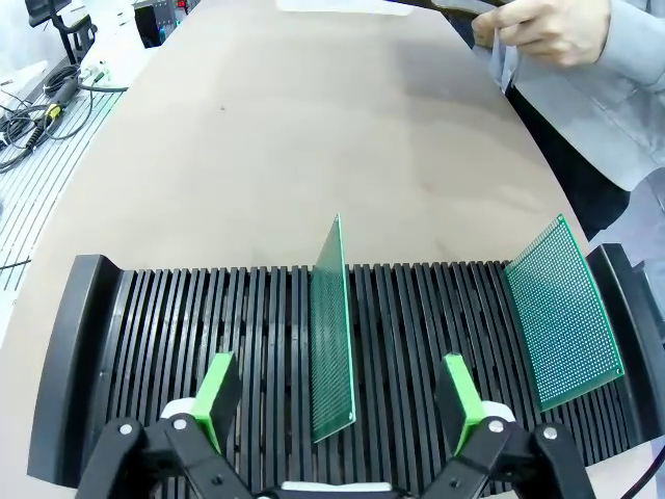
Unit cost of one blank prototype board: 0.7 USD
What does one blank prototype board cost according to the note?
One blank prototype board costs 0.7 USD.

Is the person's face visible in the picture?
No, the person's face is out of view.

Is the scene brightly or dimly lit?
The scene is brightly lit, with some pale areas looking washed out.

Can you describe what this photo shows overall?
A black slotted rack holding two upright green perforated boards sits on a tan work surface, with a gripper's green-padded jaws in front of it. A person in pale clothing is partly visible at the upper right, and cables lie off to the left.

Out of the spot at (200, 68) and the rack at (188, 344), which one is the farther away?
spot at (200, 68)

